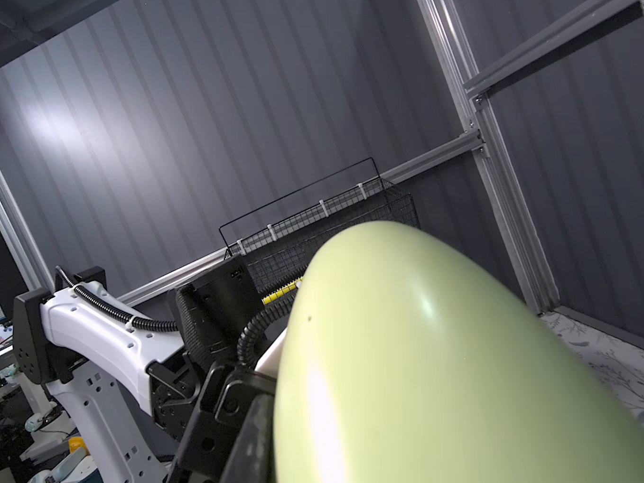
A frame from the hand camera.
- how far the spot at pixel (624, 101) from the spot at pixel (237, 200)
Options: 39.9in | 25.1in
- 25.1in
- Compare the spot at pixel (237, 200) with the spot at pixel (270, 380): which one is closer to the camera?
Options: the spot at pixel (270, 380) | the spot at pixel (237, 200)
- the spot at pixel (270, 380)
- What depth would a depth sensor at the camera report for the spot at pixel (634, 48)?
Options: 36.6in | 55.3in | 24.2in | 16.0in
- 16.0in
- Depth-wise, the spot at pixel (624, 101) or the spot at pixel (159, 36): which comes first?
Options: the spot at pixel (624, 101) | the spot at pixel (159, 36)
- the spot at pixel (624, 101)
- What's the distance from my viewpoint to the spot at pixel (413, 153)?
Options: 14.8in | 7.8in | 28.0in | 52.8in
- 28.0in
- How far away from the viewer does the spot at pixel (489, 152) sit?
Options: 38.6in | 27.4in | 13.8in | 19.4in
- 27.4in
- If you stretched a string from the spot at pixel (159, 36) straight to the spot at pixel (634, 48), how long would it be?
Options: 30.7in | 67.3in
- 30.7in
